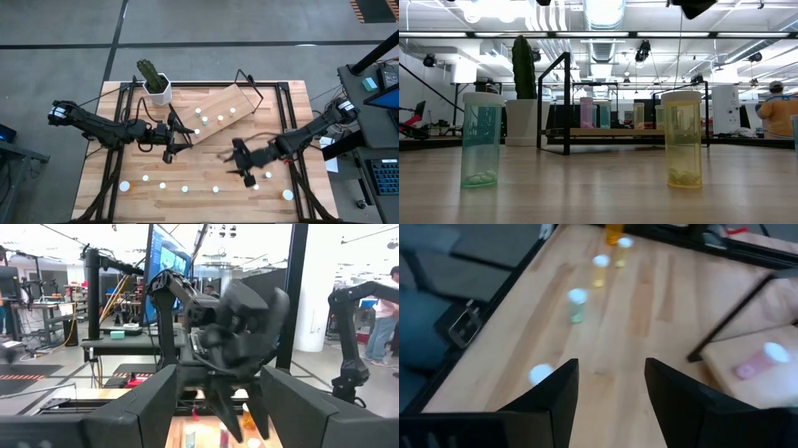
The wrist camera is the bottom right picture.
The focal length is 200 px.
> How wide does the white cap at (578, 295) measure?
My estimate is 0.028m.
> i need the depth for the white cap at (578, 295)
About 0.311m from the camera.
